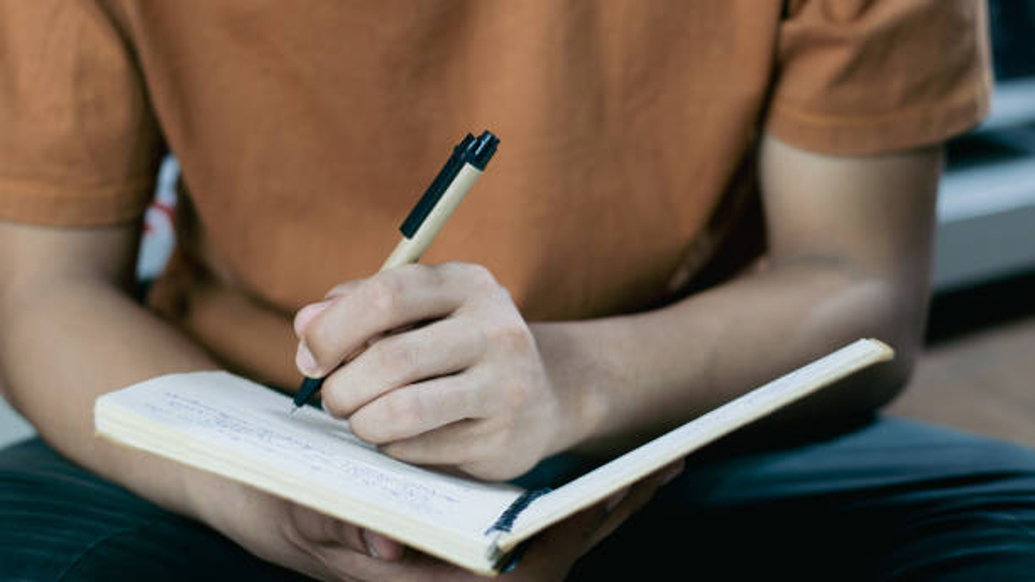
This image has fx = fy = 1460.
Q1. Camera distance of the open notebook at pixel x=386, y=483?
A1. 21.0in

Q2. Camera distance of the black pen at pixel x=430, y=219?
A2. 22.4in

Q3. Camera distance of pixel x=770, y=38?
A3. 29.3in

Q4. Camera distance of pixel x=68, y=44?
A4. 29.0in

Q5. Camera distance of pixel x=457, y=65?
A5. 29.1in

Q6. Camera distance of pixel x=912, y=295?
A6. 30.4in

